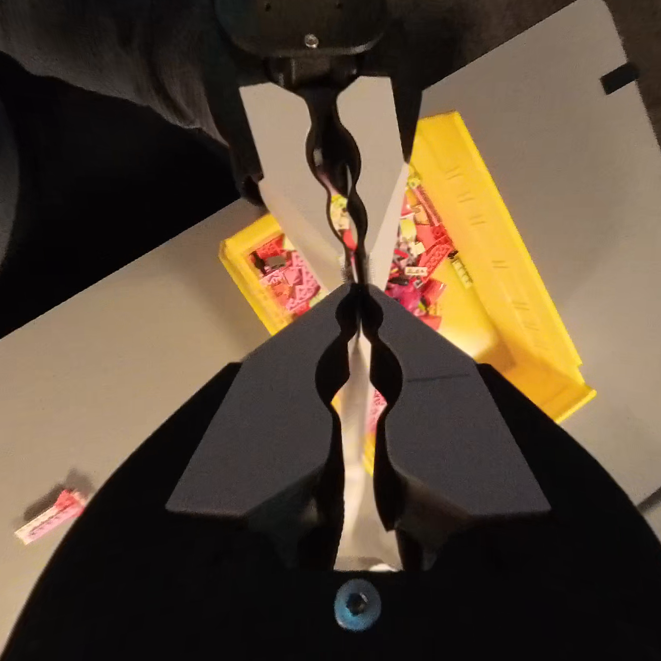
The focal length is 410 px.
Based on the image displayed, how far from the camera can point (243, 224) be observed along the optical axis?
0.392 meters

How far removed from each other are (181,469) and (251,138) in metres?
0.132

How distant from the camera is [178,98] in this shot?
0.867 feet

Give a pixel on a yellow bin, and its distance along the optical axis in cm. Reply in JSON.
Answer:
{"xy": [506, 238], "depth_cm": 33.1}

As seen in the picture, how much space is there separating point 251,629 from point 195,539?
0.061 feet

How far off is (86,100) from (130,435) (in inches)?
13.60

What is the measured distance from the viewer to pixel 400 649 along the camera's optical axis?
46 mm

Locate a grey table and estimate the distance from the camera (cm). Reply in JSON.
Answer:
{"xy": [88, 363], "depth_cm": 39.6}

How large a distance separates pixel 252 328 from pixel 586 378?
0.396 meters

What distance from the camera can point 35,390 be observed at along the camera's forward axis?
394mm

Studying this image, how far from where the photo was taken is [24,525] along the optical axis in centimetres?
41.3

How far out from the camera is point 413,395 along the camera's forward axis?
86 millimetres

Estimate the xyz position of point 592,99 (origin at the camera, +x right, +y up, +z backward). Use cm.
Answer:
(28.6, 25.2, -41.3)

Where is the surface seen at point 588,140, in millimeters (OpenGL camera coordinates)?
(286, 211, -420)

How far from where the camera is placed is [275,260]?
1.272ft

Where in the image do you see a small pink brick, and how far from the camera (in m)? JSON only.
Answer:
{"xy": [49, 515], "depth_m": 0.400}

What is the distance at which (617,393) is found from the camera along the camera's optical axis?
477 millimetres
